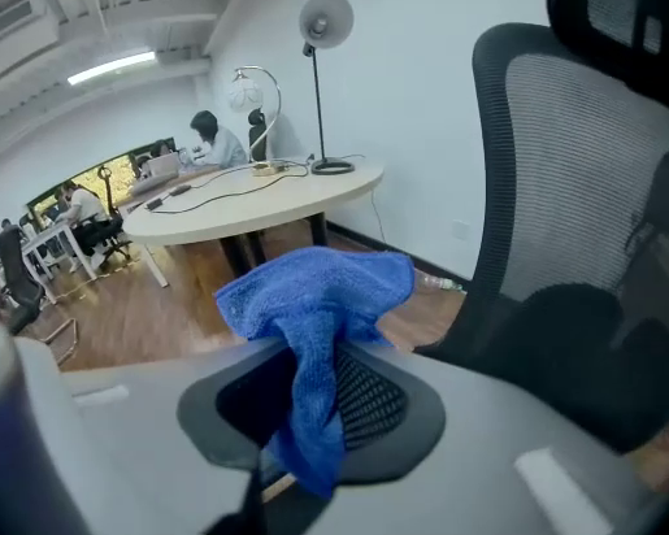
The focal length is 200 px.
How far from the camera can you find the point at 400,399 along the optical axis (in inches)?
2.34

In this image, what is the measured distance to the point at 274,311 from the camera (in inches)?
3.83

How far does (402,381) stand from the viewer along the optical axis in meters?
0.063

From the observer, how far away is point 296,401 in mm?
97

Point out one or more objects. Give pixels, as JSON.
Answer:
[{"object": "cloth", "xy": [318, 294]}, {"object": "mesh backrest", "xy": [580, 157]}]

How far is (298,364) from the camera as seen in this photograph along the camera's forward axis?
0.309 feet

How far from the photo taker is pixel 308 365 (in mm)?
93

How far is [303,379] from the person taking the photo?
9.5 centimetres
